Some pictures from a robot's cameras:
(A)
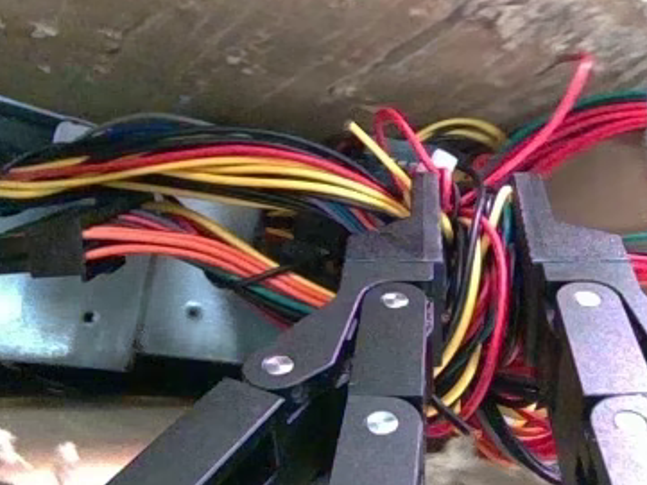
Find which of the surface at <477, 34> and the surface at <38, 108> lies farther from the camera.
surface at <38, 108>
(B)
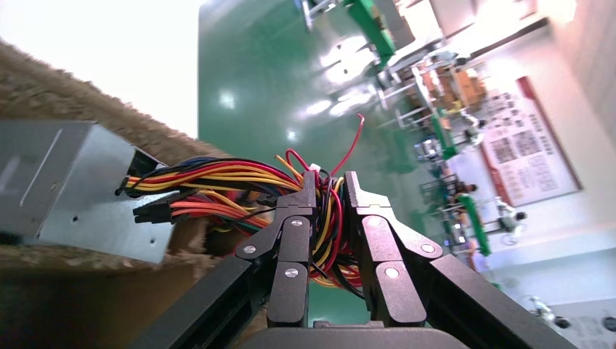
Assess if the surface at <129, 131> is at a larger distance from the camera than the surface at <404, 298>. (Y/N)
Y
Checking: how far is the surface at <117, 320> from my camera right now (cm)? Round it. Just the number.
30
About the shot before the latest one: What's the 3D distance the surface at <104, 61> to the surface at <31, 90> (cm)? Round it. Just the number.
3
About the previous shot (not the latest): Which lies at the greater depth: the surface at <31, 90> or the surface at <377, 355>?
surface at <31, 90>
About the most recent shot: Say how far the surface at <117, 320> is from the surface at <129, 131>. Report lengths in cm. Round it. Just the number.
18
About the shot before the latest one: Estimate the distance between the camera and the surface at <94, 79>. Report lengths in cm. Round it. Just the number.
20
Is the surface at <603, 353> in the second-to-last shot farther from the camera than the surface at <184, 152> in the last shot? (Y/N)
N
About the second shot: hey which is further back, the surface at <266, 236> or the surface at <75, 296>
surface at <75, 296>
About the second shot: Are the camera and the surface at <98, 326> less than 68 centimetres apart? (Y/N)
Y
